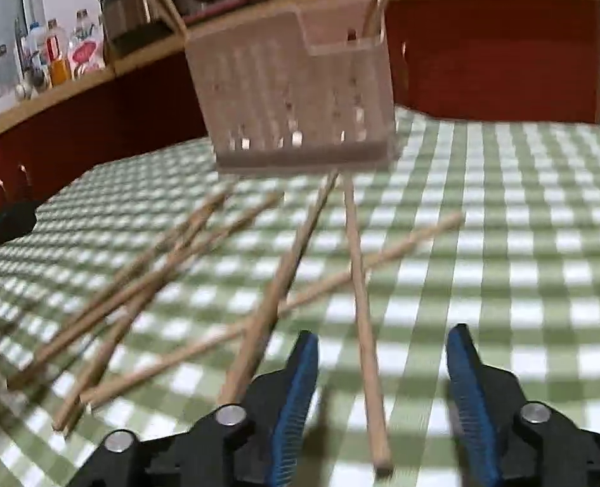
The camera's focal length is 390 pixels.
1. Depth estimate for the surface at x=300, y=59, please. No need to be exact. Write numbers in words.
Twenty-eight centimetres.
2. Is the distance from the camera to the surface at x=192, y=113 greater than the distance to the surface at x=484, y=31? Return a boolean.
True
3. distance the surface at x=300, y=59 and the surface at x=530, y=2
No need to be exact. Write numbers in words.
Forty-four centimetres.
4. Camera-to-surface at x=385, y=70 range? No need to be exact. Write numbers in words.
Twenty-eight centimetres.
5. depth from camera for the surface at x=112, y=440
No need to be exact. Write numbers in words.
Seven centimetres.
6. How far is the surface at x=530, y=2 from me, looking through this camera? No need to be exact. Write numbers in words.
Forty-four centimetres.
